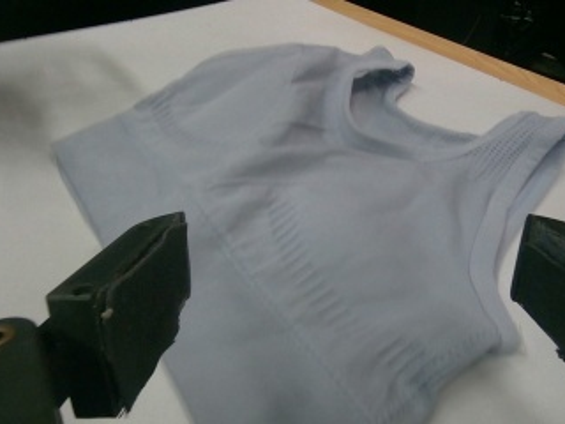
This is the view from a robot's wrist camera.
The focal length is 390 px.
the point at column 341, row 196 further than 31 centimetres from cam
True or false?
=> false
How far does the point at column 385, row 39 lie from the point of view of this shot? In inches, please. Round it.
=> 19 inches
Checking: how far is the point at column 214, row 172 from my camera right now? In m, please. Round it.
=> 0.26 metres
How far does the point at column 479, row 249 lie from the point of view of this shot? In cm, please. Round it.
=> 21 centimetres
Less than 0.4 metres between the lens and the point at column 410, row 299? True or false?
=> true
